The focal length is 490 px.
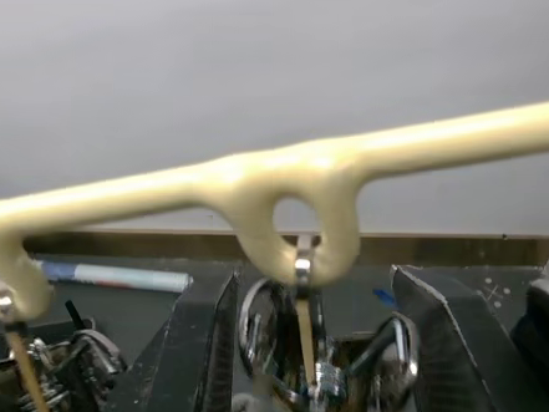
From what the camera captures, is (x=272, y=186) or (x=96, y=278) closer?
(x=272, y=186)

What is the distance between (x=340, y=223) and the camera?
7.7 centimetres

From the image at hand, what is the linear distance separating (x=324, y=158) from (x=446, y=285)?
31 mm

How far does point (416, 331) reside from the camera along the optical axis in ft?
0.28

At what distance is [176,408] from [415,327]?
0.146 ft

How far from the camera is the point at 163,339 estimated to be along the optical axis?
0.238ft

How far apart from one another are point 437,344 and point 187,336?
0.132 feet

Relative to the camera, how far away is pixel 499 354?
0.07 metres

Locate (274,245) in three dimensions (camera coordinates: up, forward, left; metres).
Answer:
(-0.007, 0.081, 0.000)

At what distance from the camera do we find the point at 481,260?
1.01 metres

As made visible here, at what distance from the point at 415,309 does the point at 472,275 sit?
1009 mm

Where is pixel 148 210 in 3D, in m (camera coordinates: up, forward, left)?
(-0.001, 0.079, 0.020)

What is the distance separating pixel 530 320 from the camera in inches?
2.71

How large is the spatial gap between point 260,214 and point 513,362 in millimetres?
42

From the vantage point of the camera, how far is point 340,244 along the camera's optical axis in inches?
3.12

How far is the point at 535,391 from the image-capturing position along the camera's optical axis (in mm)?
63

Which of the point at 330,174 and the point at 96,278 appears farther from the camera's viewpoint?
the point at 96,278

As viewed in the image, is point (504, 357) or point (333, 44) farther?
point (333, 44)

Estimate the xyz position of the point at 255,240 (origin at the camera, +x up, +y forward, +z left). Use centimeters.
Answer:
(-0.6, 8.0, 0.3)

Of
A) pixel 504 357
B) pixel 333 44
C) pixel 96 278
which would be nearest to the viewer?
pixel 504 357

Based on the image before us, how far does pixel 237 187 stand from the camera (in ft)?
0.25

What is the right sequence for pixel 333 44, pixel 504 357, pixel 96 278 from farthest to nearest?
pixel 96 278 → pixel 333 44 → pixel 504 357
